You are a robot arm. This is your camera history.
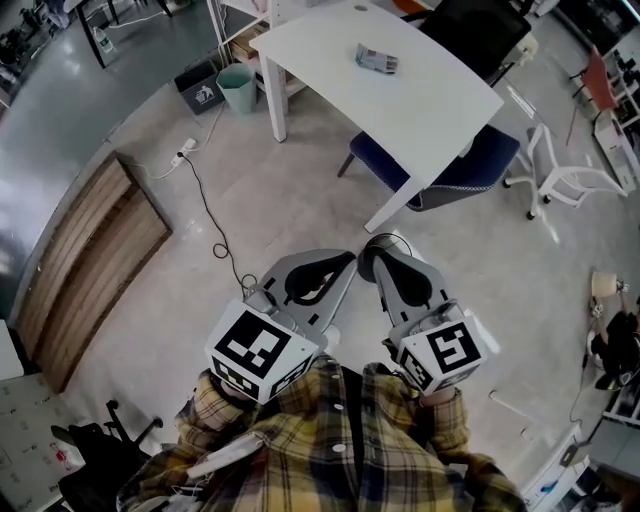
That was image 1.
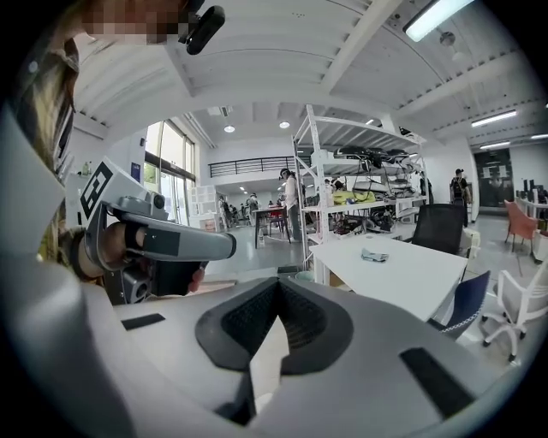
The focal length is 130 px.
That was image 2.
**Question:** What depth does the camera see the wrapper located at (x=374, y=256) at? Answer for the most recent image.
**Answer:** 0.60m.

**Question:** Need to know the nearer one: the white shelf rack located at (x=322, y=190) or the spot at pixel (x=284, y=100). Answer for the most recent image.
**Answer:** The white shelf rack located at (x=322, y=190).

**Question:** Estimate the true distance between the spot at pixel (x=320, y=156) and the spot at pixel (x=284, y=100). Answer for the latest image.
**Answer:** 1.36m.

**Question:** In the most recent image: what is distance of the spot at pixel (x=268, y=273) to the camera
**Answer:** 1.59m.

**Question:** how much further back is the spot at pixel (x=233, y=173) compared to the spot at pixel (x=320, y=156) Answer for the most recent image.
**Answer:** 5.85m.

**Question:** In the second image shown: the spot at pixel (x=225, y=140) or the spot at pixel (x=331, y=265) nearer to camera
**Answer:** The spot at pixel (x=331, y=265).

